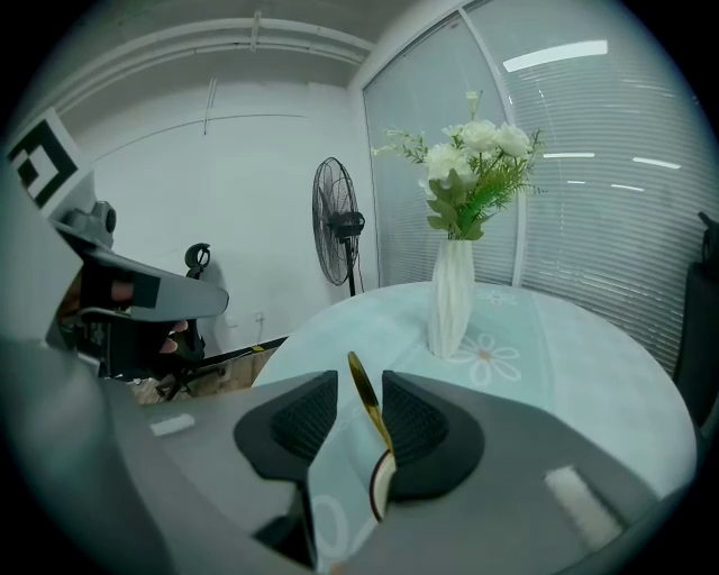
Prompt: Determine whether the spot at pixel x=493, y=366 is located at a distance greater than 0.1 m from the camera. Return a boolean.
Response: true

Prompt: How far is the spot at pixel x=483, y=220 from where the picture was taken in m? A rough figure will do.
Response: 0.19

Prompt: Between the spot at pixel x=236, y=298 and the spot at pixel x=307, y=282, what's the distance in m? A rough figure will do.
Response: 0.64

